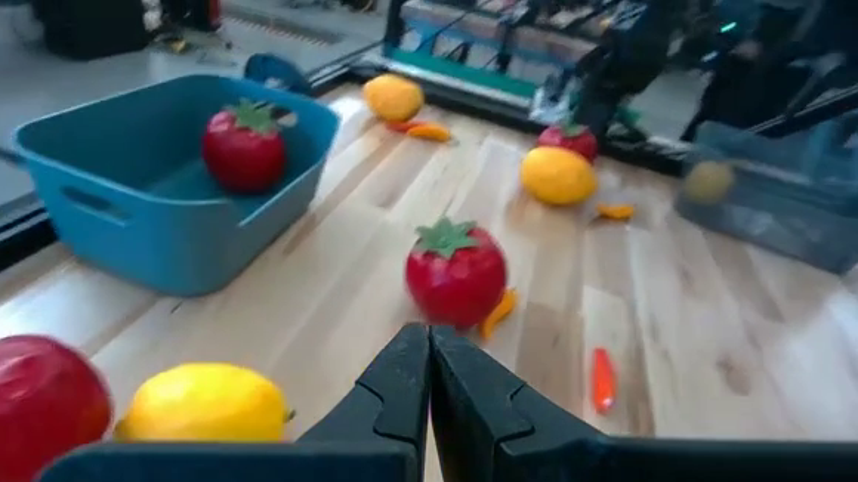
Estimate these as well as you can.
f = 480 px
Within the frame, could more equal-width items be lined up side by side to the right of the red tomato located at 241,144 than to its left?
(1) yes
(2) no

1

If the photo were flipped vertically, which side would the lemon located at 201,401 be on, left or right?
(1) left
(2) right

1

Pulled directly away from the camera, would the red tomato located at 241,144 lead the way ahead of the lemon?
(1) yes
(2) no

1

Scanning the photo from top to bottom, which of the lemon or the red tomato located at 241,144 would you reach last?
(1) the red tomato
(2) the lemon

2

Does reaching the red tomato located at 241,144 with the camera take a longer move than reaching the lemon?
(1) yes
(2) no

1

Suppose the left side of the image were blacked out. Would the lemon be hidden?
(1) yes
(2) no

1

